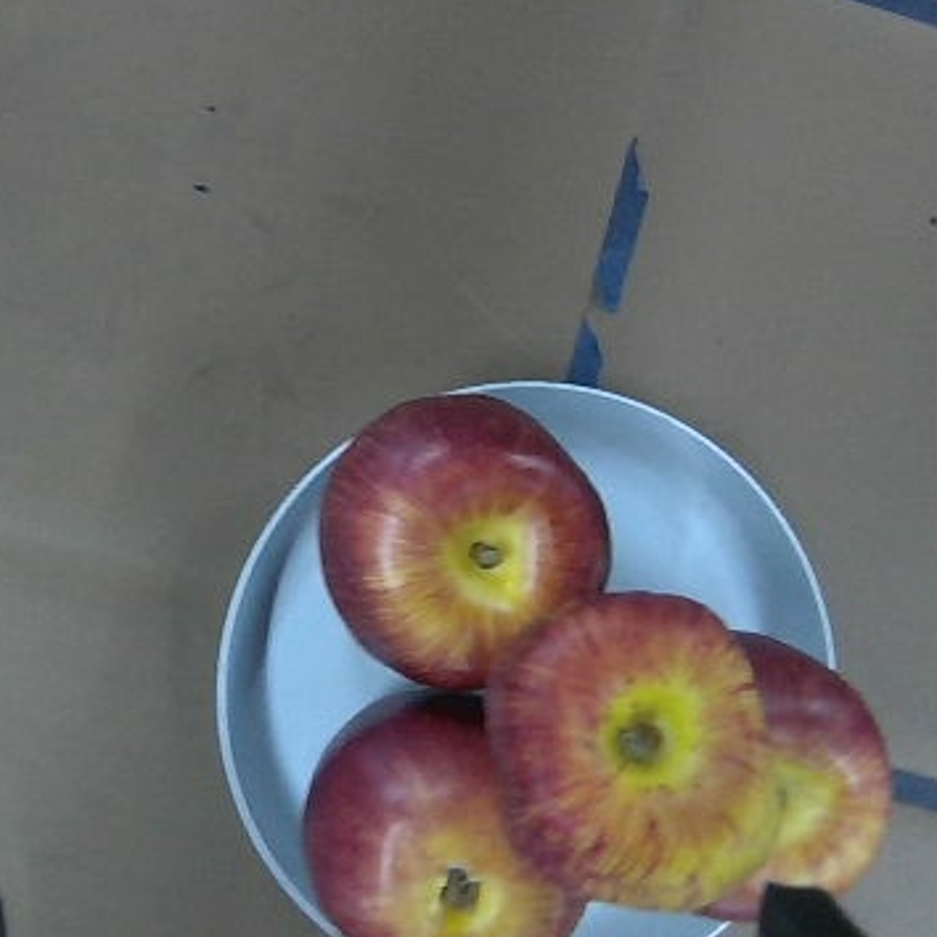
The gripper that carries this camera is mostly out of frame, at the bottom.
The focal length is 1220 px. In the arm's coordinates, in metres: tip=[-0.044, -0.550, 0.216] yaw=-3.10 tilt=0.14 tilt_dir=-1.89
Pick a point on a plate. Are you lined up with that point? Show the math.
Plate: at (697, 530)
Where the gripper would land: (293, 696)
Gap right in the picture ≈ 0.123 m
Gap up in the picture ≈ 0.049 m
Picture right, in the arm's axes = (cos(yaw), sin(yaw)) = (cos(-3.10), sin(-3.10)) = (-0.999, -0.042)
Picture up, in the arm's axes = (-sin(yaw), cos(yaw)) = (0.042, -0.999)
Move = gap right * picture right + gap up * picture up = 0.123 * (-0.999, -0.042) + 0.049 * (0.042, -0.999) = (-0.121, -0.054) m
Goal = tip + move = (-0.044, -0.550) + (-0.121, -0.054) = (-0.165, -0.604) m
Length of the move = sqrt((-0.121)^2 + (-0.054)^2) = 0.133 m
Lined up (within 0.02 m)? 0.133 >= 0.02, so no
